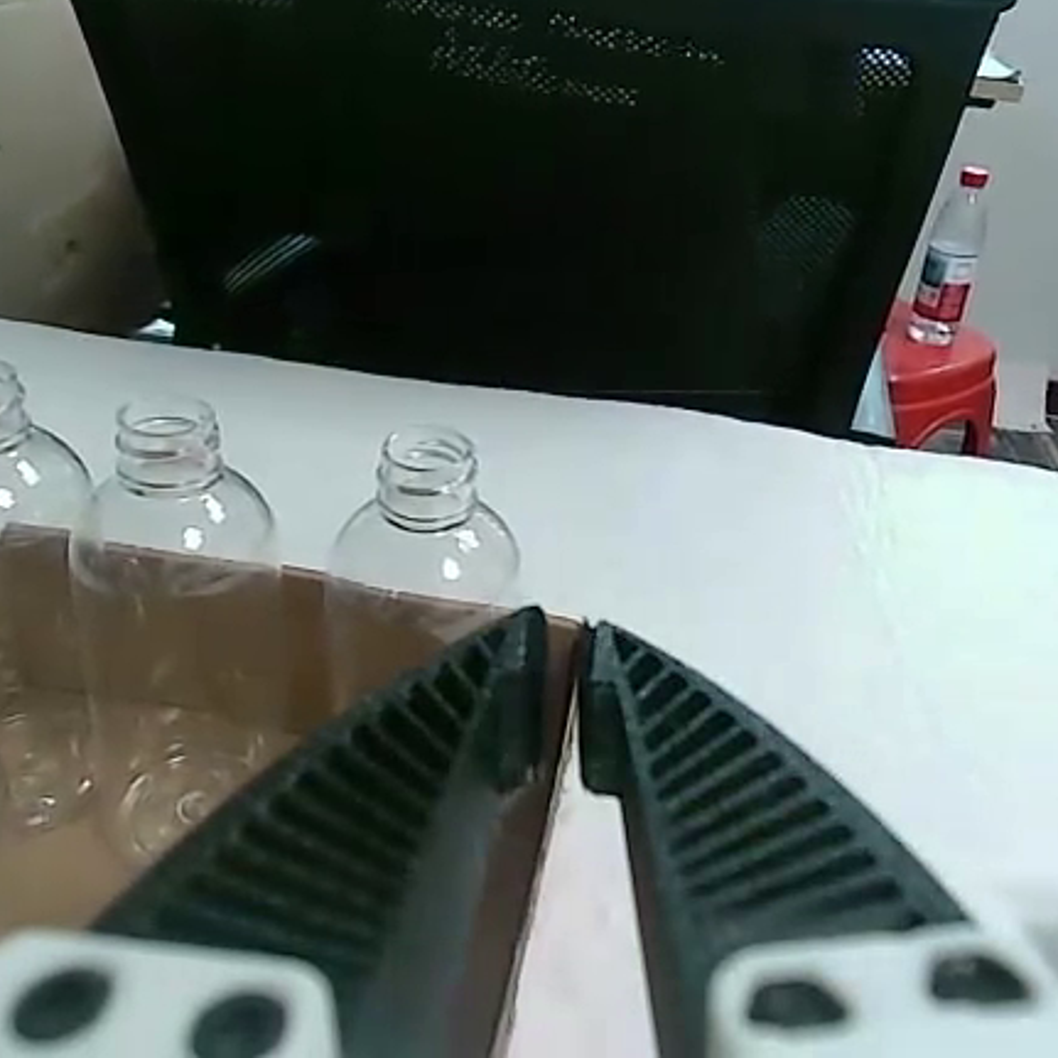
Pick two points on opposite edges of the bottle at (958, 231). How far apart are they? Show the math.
Actual size ~ 21.9 cm
Endpoints: (928, 341), (976, 169)
Size in pixels = sqrt((976 - 928)**2 + (341 - 169)**2) = 179 px
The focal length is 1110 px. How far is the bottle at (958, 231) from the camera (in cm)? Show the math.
Distance = focal length * actual size / size in pixels = 1110 * 21.9 / 179 = 135.8 cm
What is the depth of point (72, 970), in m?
0.076
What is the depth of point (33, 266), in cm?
129.8
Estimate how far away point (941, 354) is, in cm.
142.9
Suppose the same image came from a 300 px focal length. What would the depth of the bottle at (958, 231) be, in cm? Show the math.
Distance = focal length * actual size / size in pixels = 300 * 21.9 / 179 = 36.7 cm
